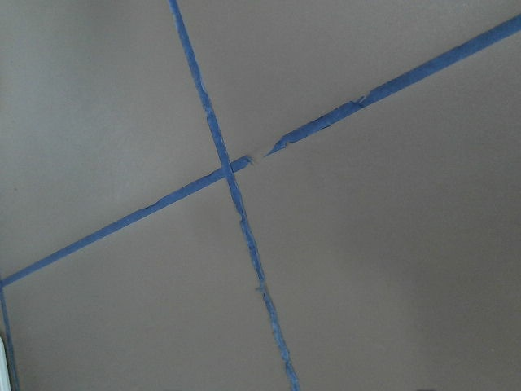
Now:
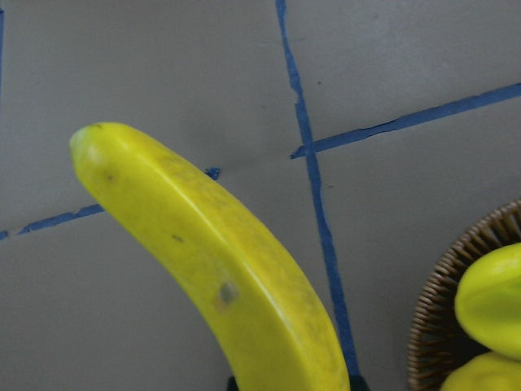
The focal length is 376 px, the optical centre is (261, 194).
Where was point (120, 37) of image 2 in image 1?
out of view
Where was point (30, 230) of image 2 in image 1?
[286, 144]
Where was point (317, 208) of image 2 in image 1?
out of view
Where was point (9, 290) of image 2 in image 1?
[276, 229]
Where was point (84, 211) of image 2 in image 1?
[376, 93]
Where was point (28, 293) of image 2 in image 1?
[312, 225]
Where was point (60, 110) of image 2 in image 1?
out of view
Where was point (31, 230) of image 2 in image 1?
[287, 144]
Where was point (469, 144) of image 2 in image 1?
out of view
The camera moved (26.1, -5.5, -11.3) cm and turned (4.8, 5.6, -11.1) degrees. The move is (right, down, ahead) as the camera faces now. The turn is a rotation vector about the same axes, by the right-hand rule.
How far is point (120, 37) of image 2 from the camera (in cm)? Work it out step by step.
Match in image 1: out of view, so can't triangulate
Depth ≈ 43.9 cm
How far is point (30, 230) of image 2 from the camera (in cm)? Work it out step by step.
Match in image 1: (286, 144)
Lens distortion: small
With the camera's turn undone = (286, 144) rotated by (-4.8, -5.6, 11.1) degrees = (255, 178)
Disparity in x = 255 - 30 = 225 px
Pixels from centre = 255 - 261 = -6 px
Depth = (focal length · move right - pixels from centre · move ahead) / disparity = (376 · 26.1 - (-6) · (-11.3)) / 225 = (9813.6 - 67.8) / 225 = 9745.8 / 225 = 43.3 cm
